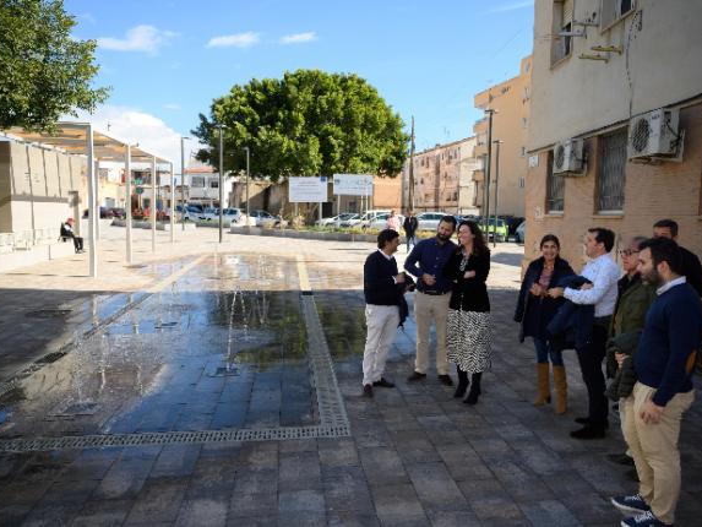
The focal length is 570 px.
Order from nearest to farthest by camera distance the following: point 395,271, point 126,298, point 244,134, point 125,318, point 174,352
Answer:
point 395,271
point 174,352
point 125,318
point 126,298
point 244,134

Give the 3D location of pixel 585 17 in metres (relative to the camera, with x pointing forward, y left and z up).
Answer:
(10.46, -4.34, 4.55)

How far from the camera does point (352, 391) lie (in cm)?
601

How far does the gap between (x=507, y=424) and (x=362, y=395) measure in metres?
1.52

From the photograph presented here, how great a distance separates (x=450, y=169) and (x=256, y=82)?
35434 mm

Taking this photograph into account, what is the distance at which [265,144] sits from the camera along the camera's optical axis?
38.1 m

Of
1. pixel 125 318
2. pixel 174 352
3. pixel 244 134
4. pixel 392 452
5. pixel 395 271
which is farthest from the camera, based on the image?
pixel 244 134

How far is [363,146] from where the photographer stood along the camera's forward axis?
40.3 metres

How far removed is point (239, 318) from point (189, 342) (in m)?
1.77

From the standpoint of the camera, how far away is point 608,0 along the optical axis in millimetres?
9490

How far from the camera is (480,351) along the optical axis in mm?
5535

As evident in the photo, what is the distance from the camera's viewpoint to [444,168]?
72.0 meters

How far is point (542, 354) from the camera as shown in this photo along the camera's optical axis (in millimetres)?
5494

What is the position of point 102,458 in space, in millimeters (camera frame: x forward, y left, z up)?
(4380, 1893, -1488)

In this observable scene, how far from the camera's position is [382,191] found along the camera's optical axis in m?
69.1

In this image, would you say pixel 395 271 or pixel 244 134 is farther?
pixel 244 134

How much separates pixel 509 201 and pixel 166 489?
4647 centimetres

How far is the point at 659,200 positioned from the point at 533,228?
5226 mm

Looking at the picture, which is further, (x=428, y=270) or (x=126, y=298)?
(x=126, y=298)

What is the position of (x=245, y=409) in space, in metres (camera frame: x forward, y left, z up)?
(5.43, 1.00, -1.39)

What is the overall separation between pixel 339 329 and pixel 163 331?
2.71 meters

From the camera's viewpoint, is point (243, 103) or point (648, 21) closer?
point (648, 21)

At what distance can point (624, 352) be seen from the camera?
372 cm
